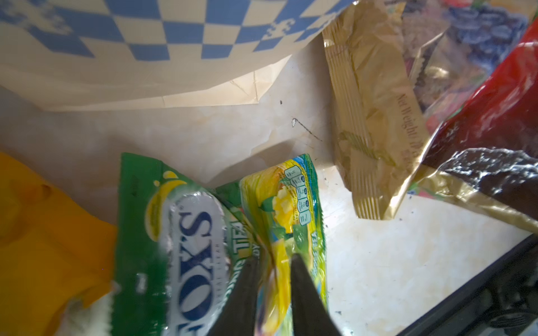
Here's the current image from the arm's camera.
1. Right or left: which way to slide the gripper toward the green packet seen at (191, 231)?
Left.
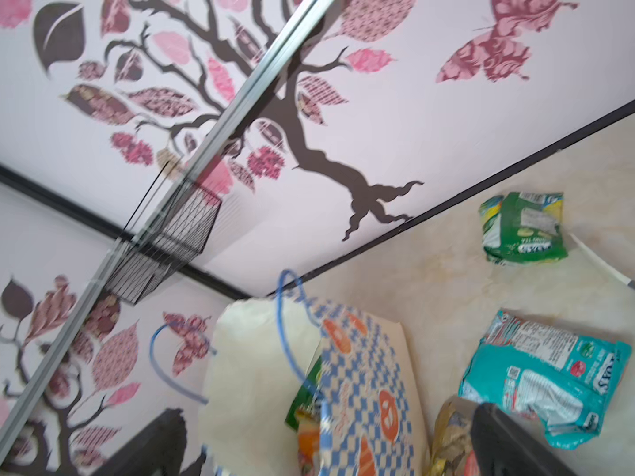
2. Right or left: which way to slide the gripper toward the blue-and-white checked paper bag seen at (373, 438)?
Right.
